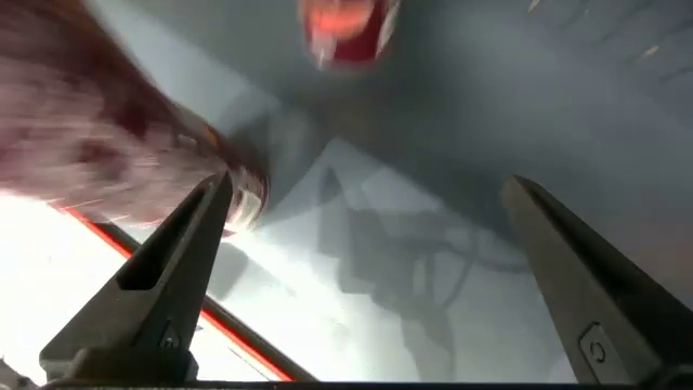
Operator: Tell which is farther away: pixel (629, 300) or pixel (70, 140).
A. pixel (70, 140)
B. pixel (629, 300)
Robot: A
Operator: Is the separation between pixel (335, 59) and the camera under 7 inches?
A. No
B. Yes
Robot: A
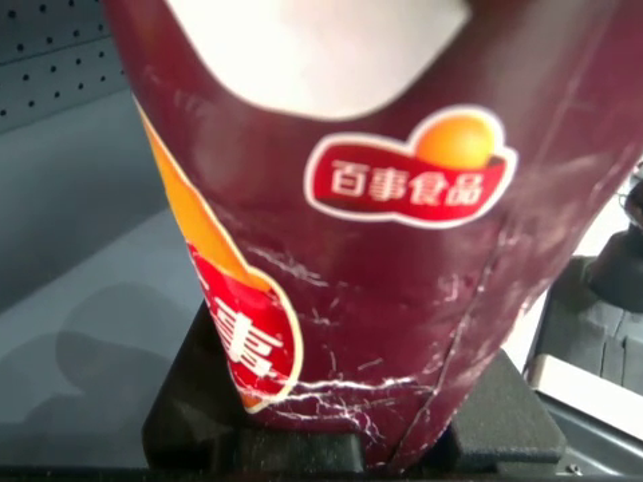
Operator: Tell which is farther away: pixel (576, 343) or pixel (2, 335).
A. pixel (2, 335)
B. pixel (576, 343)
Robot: B
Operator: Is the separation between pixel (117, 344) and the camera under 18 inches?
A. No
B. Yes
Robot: B
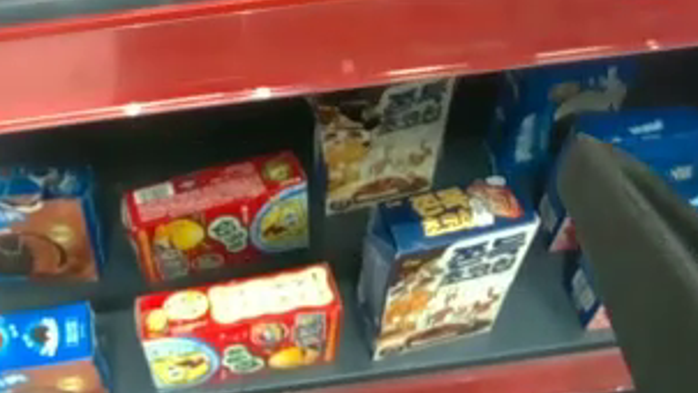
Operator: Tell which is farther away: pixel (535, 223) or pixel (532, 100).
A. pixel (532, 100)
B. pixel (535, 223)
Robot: A
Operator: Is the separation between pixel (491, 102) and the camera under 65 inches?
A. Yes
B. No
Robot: A
